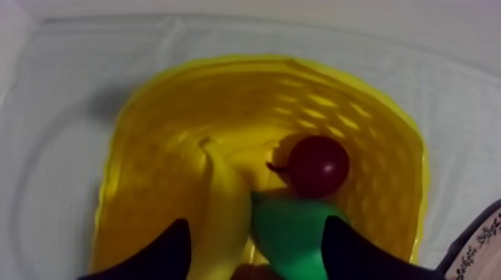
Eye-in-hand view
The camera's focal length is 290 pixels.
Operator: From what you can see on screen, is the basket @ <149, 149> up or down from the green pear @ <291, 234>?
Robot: up
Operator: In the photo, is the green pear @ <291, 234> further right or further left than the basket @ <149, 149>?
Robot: right
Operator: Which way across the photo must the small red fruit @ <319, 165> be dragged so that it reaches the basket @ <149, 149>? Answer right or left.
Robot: left
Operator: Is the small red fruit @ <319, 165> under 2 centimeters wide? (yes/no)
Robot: no
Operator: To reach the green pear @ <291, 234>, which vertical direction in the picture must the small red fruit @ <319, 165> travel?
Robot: down
